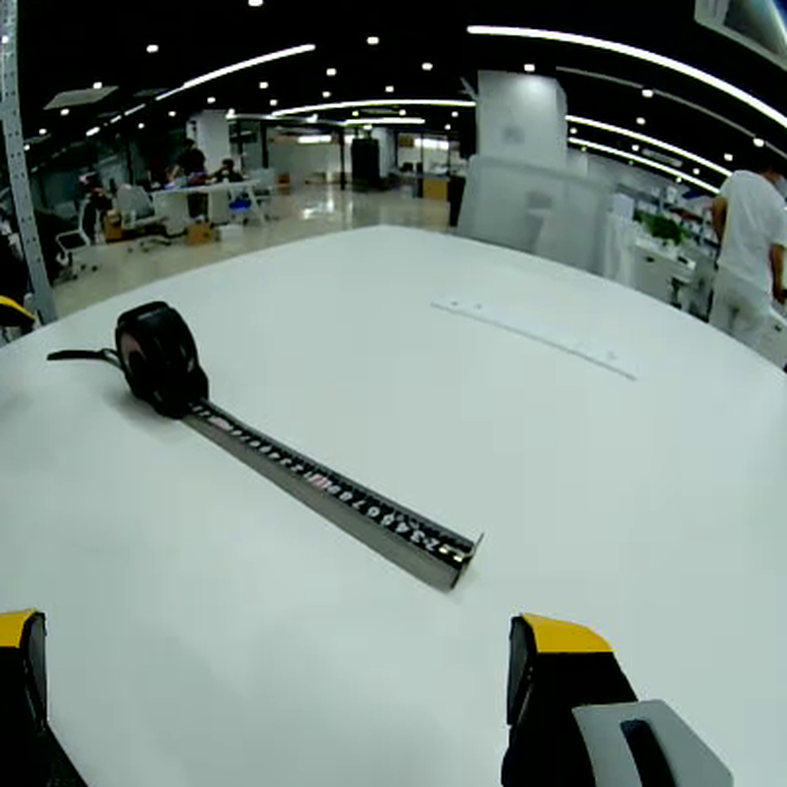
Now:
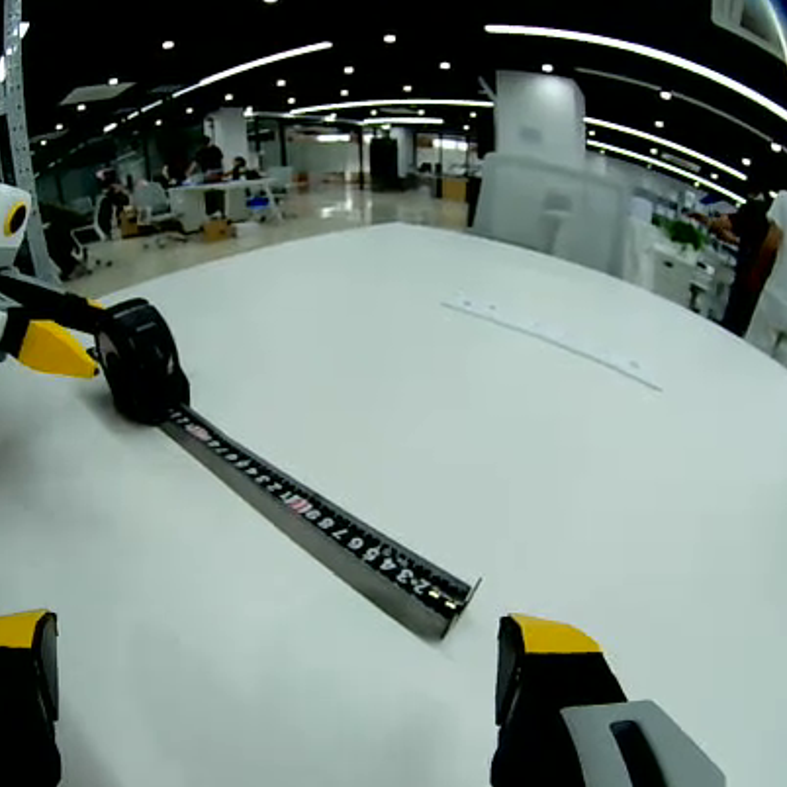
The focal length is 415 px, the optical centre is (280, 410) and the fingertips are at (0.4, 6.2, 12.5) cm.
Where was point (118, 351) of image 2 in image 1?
[143, 350]
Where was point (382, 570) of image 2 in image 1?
[398, 532]
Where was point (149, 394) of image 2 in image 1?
[170, 390]
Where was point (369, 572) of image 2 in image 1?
[385, 535]
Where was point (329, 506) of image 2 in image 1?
[347, 481]
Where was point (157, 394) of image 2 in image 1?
[178, 390]
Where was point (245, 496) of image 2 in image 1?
[269, 476]
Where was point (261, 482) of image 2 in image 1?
[284, 464]
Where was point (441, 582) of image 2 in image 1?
[449, 540]
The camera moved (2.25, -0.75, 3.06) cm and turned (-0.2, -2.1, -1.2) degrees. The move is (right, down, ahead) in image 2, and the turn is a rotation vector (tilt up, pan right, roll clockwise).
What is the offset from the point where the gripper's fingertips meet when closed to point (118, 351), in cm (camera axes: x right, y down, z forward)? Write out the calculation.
Match in image 1: (143, 350)
Lens distortion: small
Without the rotation = (143, 350) rotated by (0.2, 2.1, 1.2) degrees = (161, 347)
Parallax in x = 161 - 118 = 43 px
Pixels from centre = 161 - 280 = -119 px
Depth = (focal length · move right - pixels from centre · move ahead) / parallax = (415 · 2.25 - (-119) · 3.06) / 43 = (933.75 - (-364.14)) / 43 = 1297.89 / 43 = 30.2 cm
Right of the camera ≈ -12.5 cm
Down from the camera ≈ -4.6 cm
Offset = (right, down, depth) - fingertips = (-12.5, -4.6, 30.2) - (0.4, 6.2, 12.5) = (-12.9, -10.8, 17.7) cm
Is that point where the fingertips would close? no
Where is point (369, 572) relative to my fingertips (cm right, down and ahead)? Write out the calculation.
Match in image 1: (385, 535)
Lens distortion: too large to triangulate
Estimated depth ≈ 17.9 cm
Right of the camera ≈ 4.1 cm
Down from the camera ≈ 7.5 cm
Offset = (right, down, depth) - fingertips = (4.1, 7.5, 17.9) - (0.4, 6.2, 12.5) = (3.7, 1.3, 5.4) cm
Is that point where the fingertips would close? no
